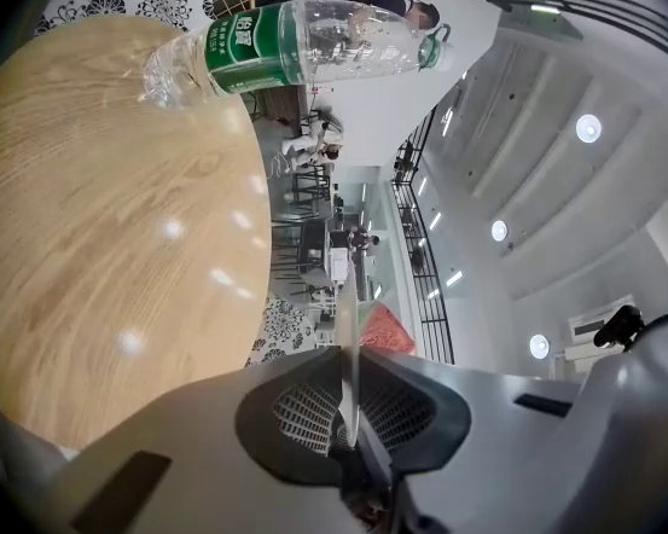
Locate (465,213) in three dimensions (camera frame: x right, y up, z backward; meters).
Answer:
(3.991, 1.626, -4.604)

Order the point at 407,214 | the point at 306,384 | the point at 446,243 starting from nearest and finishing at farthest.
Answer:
1. the point at 306,384
2. the point at 446,243
3. the point at 407,214

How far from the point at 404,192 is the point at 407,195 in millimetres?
156

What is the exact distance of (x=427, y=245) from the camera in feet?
16.308

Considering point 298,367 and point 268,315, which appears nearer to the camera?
point 298,367

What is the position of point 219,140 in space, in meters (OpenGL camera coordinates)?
(-0.199, 0.210, -0.245)

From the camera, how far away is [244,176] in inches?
13.58

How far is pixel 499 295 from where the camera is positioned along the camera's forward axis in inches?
142.91

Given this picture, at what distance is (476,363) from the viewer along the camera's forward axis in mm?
3503

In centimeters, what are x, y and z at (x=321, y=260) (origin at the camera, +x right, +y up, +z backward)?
(-13.6, 7.3, -203.1)

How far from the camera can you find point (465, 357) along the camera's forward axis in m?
3.691

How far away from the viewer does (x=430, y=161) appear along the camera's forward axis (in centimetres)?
530.1

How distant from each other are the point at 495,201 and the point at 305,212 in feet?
17.091

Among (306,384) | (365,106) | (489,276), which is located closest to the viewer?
(306,384)

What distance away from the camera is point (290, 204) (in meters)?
3.192

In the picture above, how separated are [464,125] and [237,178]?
6645 millimetres

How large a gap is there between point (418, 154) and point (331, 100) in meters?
3.893

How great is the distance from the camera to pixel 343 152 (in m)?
3.368

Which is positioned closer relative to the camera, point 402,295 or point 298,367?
point 298,367

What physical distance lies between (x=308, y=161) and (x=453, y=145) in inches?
196.80

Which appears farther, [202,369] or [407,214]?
[407,214]

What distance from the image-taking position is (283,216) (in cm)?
278.5

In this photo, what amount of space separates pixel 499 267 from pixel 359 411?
5672mm
